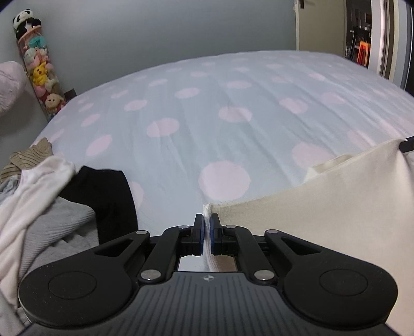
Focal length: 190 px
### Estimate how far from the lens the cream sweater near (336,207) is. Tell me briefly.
From the viewpoint of this photo, the cream sweater near (336,207) is 0.190 m away.

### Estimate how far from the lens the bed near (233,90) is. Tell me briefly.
From the viewpoint of this photo, the bed near (233,90) is 0.481 m away.

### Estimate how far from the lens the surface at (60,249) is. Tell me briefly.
From the viewpoint of this photo, the surface at (60,249) is 0.152 m away.

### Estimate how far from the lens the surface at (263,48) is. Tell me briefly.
From the viewpoint of this photo, the surface at (263,48) is 1.484 m away.

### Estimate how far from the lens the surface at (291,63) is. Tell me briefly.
From the viewpoint of this photo, the surface at (291,63) is 0.684 m away.

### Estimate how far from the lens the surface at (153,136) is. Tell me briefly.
From the viewpoint of this photo, the surface at (153,136) is 0.363 m away.

